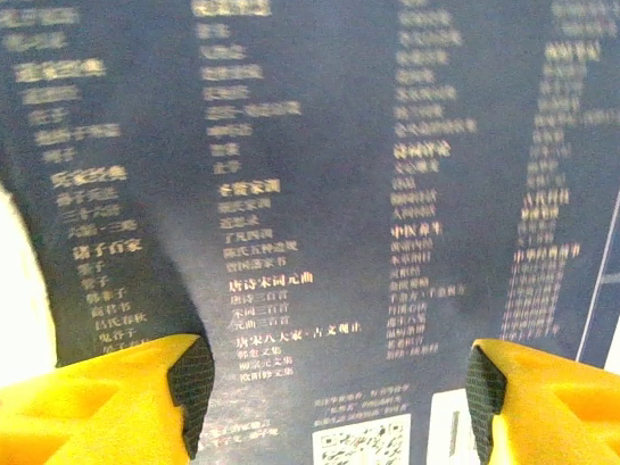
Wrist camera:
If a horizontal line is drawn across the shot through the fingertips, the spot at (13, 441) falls below it.
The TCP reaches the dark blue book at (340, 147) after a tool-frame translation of 1 mm to the right, 41 mm up and 16 mm forward.
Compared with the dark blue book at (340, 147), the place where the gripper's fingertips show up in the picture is lower.
